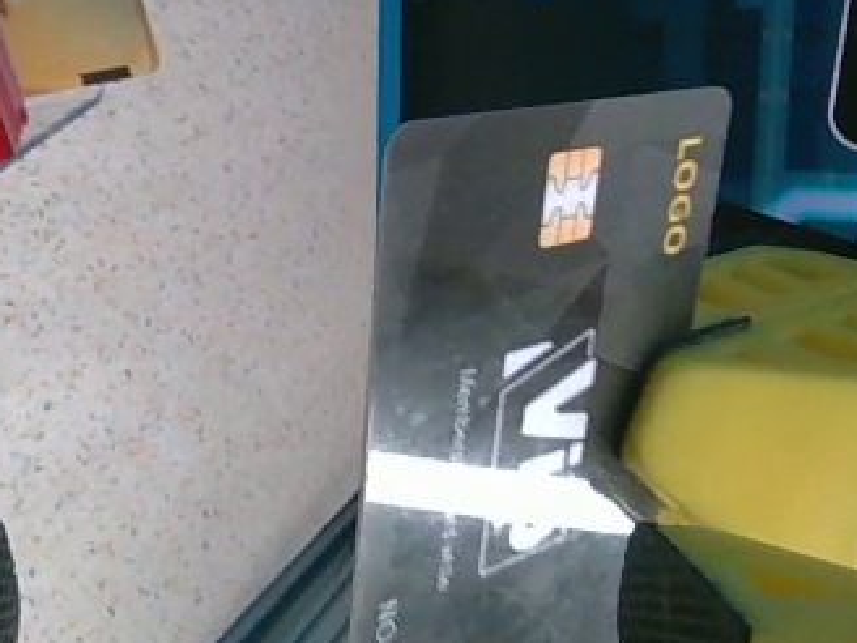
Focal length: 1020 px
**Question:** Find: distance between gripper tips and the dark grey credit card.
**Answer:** 3.8 cm

